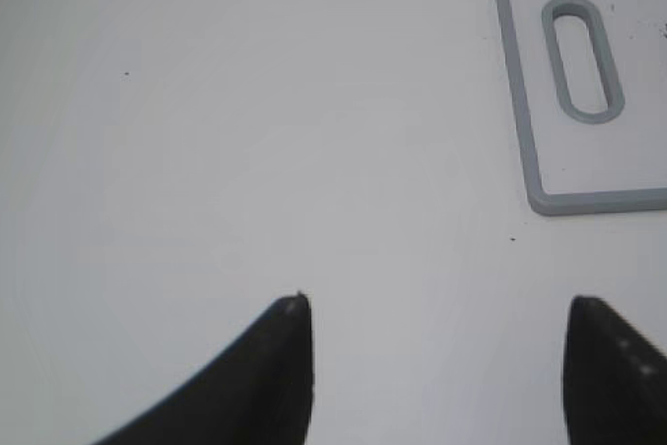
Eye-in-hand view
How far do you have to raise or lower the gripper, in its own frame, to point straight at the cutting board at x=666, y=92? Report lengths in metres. 0.027 metres down.
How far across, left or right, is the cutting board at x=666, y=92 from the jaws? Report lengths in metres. 0.146 metres to the right.
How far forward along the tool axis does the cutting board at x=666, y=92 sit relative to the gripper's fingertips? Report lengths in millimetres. 306 millimetres.
